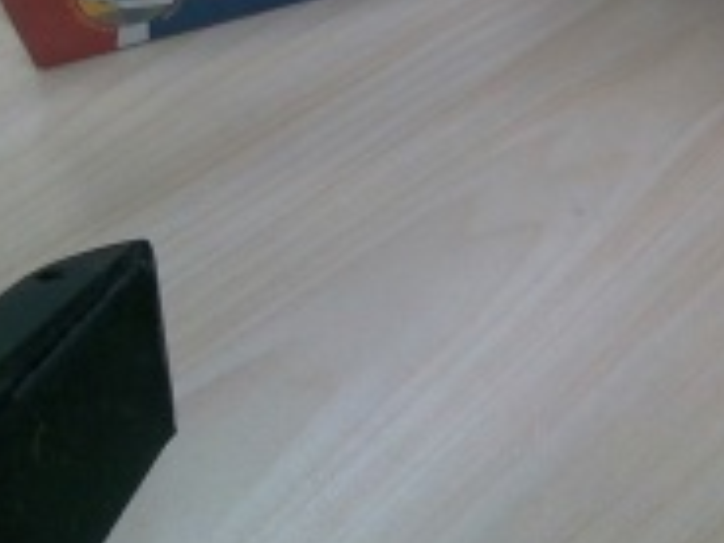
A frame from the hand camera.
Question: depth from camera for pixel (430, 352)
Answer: approximately 24.2 centimeters

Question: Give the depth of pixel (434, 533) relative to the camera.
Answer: approximately 22.0 centimeters

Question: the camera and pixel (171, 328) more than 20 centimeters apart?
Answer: yes

